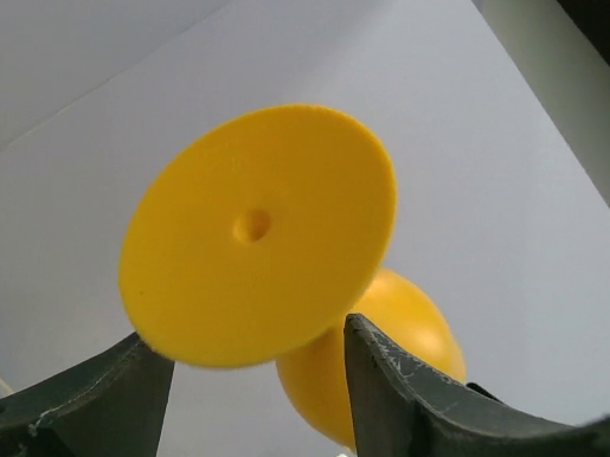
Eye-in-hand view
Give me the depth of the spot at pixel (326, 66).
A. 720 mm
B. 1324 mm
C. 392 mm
A.
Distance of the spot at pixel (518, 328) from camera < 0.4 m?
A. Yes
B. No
B.
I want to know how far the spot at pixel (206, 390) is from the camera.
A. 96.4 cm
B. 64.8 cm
B.
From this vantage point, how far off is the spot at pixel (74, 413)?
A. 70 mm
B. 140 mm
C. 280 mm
A.
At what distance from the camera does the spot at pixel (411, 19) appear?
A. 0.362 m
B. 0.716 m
B.
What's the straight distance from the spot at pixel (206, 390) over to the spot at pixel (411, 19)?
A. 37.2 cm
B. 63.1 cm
B.
